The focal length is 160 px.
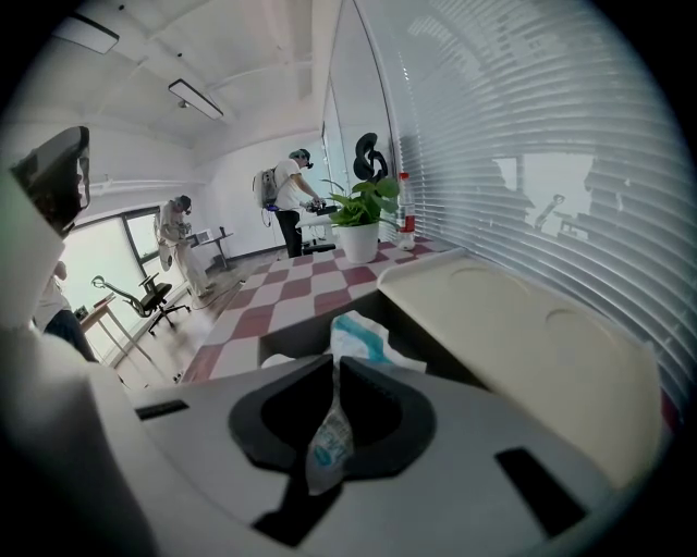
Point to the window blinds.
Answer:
(523, 132)

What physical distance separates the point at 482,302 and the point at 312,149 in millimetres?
4057

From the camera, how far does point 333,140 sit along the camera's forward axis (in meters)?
1.802

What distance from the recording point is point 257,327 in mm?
241

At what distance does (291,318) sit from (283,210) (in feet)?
5.394

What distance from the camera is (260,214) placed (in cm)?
336.6

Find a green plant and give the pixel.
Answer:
[359,219]

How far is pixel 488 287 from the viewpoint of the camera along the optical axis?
0.132 metres

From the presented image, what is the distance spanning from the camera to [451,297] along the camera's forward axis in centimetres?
13.3

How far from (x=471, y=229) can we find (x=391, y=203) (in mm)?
290

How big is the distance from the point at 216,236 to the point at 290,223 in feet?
10.014

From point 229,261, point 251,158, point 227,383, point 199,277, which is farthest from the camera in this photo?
point 229,261

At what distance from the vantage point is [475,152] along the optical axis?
0.291 meters

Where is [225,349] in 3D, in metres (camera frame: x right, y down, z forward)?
(-0.170, 0.106, 0.201)

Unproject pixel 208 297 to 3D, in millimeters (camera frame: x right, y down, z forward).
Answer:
(-2066, 308, 2137)

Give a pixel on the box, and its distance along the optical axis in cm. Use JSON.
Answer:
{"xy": [285, 349], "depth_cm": 15.3}

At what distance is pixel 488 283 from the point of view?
137 millimetres

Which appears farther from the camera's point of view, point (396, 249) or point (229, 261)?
point (229, 261)

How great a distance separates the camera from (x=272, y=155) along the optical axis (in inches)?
114.19

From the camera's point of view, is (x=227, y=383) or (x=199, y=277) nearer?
(x=227, y=383)
